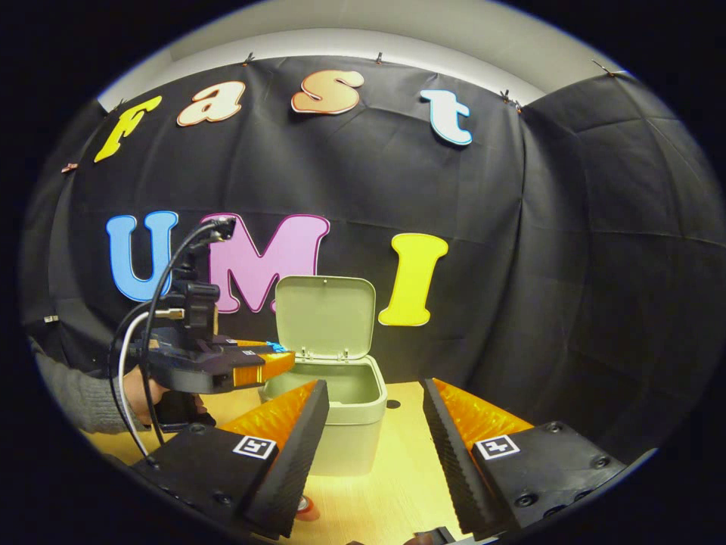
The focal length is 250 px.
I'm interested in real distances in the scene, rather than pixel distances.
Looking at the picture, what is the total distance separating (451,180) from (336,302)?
1.635ft

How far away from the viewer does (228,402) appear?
55.4cm

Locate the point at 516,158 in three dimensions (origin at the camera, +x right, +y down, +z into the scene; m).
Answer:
(0.505, -0.444, 0.609)

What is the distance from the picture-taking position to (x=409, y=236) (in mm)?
619

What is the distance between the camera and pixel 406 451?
0.417m

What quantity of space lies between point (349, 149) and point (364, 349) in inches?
21.82

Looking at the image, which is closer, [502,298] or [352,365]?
[352,365]

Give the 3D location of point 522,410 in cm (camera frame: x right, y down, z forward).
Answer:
(50.3, 49.7, 52.2)

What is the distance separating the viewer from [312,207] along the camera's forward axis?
1.900 ft

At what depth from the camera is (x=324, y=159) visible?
0.559 m

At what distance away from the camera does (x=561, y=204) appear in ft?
1.658

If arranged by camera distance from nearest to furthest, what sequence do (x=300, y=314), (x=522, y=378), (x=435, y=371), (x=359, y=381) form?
1. (x=300, y=314)
2. (x=359, y=381)
3. (x=522, y=378)
4. (x=435, y=371)

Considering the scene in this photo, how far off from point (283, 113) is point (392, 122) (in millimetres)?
310

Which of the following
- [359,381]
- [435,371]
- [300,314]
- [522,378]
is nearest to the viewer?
[300,314]

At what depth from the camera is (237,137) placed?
49.9 centimetres

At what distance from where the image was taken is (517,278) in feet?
2.091

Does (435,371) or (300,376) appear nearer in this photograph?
(300,376)

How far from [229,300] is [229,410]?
371 millimetres

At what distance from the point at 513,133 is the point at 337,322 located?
889 mm

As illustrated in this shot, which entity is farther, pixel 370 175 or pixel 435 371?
pixel 435 371

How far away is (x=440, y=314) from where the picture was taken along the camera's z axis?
70.2 cm

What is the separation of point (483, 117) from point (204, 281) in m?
1.043

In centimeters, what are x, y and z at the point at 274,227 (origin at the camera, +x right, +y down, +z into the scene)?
(-22.3, -12.8, 57.1)
